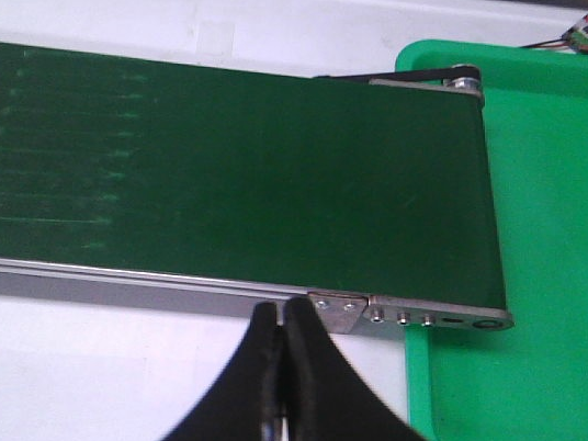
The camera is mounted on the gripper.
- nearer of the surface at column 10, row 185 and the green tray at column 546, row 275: The surface at column 10, row 185.
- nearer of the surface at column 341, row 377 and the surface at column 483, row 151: The surface at column 341, row 377.
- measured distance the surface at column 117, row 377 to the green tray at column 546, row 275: 11.7 in.
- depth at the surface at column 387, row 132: 13.6 in.
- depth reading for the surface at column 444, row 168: 13.4 in.
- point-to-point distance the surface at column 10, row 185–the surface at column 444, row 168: 10.1 in.
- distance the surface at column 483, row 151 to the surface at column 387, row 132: 2.4 in.
